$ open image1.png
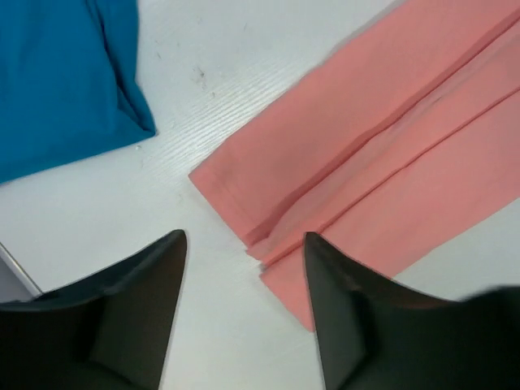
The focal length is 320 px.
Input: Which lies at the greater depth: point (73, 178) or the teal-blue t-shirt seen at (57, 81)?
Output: point (73, 178)
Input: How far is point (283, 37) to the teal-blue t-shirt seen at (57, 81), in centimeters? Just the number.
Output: 21.0
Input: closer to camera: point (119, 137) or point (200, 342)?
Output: point (119, 137)
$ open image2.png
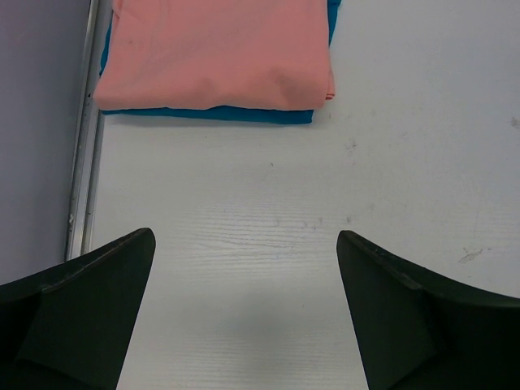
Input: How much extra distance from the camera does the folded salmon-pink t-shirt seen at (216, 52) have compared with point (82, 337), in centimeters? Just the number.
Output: 21.8
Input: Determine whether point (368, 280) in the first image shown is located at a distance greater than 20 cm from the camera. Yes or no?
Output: No.
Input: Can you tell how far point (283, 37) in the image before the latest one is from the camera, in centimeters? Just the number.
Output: 29.5
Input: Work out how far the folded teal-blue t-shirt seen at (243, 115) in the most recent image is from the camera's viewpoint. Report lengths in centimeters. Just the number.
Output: 35.1
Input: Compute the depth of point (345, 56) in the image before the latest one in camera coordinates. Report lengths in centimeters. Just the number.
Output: 29.7
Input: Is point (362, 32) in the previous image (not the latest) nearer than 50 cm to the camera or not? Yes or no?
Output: Yes.
